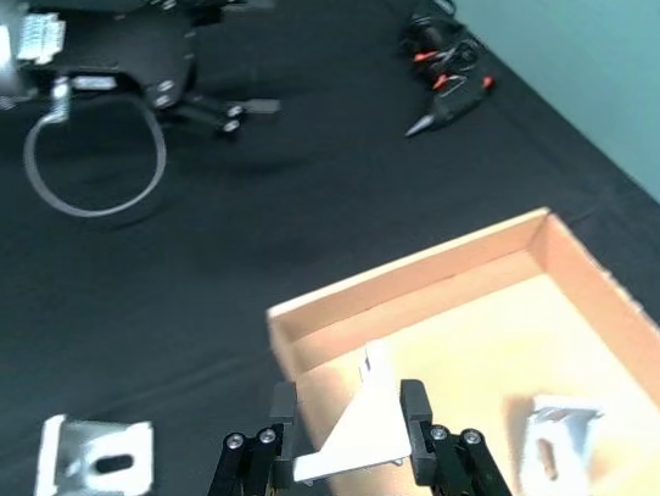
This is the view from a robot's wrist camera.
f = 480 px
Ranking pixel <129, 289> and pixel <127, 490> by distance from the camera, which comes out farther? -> pixel <129, 289>
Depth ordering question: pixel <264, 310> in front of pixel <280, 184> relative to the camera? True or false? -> true
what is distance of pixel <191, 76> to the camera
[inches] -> about 11.2 inches
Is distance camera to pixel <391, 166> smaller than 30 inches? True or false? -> true
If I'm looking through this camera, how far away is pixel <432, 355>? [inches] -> about 12.0 inches
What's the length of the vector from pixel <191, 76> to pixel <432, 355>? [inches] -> about 8.9 inches
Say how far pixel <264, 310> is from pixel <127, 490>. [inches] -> about 4.9 inches
